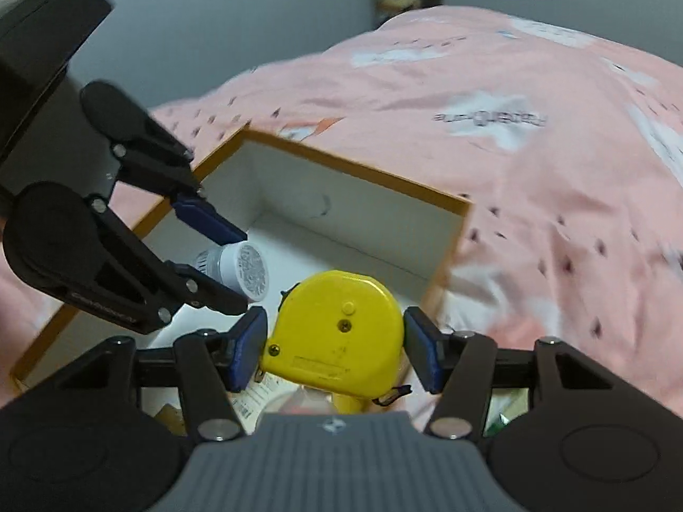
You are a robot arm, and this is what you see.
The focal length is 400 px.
the yellow tape measure width (real): 5cm
